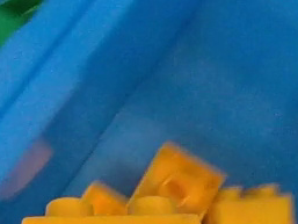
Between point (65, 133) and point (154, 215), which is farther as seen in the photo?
point (65, 133)

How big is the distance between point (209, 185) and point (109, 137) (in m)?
0.056

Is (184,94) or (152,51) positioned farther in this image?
(184,94)

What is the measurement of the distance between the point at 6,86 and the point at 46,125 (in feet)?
0.050

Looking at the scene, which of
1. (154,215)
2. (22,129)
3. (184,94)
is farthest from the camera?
(184,94)

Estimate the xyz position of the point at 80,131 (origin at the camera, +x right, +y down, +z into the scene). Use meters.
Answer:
(-0.028, 0.008, 0.182)

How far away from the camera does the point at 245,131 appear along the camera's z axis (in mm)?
234

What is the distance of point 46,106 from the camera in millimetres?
119

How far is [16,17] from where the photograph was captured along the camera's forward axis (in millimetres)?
202

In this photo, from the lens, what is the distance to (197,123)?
233mm

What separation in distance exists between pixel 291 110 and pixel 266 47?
0.116 ft

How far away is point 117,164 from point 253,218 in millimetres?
71

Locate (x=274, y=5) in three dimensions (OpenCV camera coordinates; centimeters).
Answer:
(6.5, -5.6, 24.8)

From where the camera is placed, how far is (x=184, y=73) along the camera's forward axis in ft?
0.781

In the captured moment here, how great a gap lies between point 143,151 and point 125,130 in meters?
0.014

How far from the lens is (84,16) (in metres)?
0.125

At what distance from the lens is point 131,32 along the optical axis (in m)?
0.150

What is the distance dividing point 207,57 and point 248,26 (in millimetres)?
28

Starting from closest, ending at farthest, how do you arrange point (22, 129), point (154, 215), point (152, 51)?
point (154, 215), point (22, 129), point (152, 51)

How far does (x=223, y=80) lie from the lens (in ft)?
0.785

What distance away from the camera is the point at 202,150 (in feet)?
0.756

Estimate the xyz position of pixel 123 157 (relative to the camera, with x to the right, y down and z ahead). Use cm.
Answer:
(-1.3, 2.3, 22.7)
